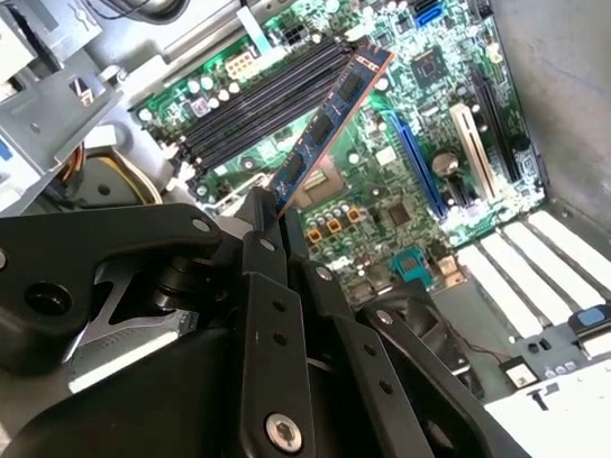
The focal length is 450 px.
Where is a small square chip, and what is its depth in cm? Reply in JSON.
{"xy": [429, 69], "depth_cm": 31.4}
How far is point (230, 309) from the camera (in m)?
0.101
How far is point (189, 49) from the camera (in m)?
0.313
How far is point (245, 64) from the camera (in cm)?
30.1
